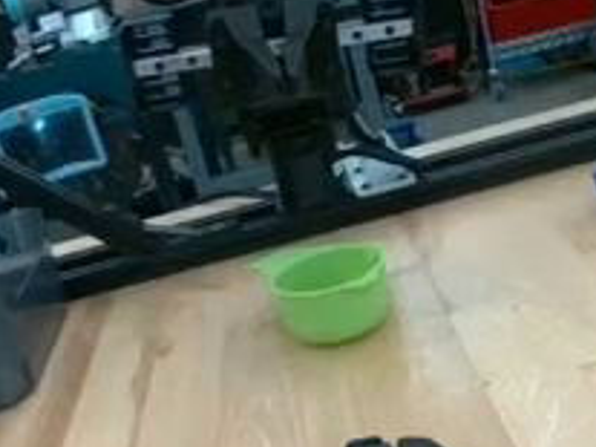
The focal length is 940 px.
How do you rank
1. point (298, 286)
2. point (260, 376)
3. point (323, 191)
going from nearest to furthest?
1. point (260, 376)
2. point (298, 286)
3. point (323, 191)

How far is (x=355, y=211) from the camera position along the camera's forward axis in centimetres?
75.1

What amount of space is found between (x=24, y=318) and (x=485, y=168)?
14.65 inches

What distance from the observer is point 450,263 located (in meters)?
0.625

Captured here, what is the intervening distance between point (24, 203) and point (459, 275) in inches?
14.36

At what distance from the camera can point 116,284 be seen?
30.20 inches

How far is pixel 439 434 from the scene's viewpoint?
0.438 meters

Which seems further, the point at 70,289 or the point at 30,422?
the point at 70,289

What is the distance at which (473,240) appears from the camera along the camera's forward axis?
0.653m

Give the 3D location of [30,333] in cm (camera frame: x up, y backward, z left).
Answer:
(-7.4, -62.2, 17.9)

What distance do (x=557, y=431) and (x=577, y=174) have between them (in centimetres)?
35.0

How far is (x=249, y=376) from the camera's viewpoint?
546mm

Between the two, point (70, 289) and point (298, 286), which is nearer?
point (298, 286)

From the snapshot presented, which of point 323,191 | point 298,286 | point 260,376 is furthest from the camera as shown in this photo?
point 323,191

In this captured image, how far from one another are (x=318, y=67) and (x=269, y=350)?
0.567 ft

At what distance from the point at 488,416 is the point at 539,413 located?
24mm

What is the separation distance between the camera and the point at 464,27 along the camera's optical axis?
3.372 m

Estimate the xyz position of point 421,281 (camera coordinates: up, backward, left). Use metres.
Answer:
(-0.038, -0.610, -0.081)

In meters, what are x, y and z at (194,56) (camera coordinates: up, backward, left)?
(0.101, -0.584, 0.063)

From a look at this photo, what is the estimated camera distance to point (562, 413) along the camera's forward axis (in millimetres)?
427

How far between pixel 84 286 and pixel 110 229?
5.4 centimetres

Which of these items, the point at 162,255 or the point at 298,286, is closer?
the point at 298,286

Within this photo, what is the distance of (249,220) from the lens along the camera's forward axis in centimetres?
76.9
